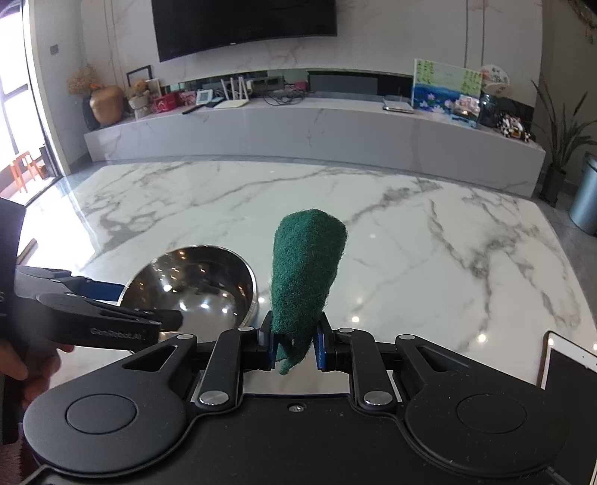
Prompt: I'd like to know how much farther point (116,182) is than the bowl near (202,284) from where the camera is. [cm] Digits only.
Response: 33.1

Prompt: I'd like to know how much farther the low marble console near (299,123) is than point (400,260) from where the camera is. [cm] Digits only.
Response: 107.6

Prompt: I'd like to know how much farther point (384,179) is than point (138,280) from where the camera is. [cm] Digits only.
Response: 25.7

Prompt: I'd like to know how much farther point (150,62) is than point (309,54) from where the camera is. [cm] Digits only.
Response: 22.9

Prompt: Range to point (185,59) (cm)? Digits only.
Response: 151.7

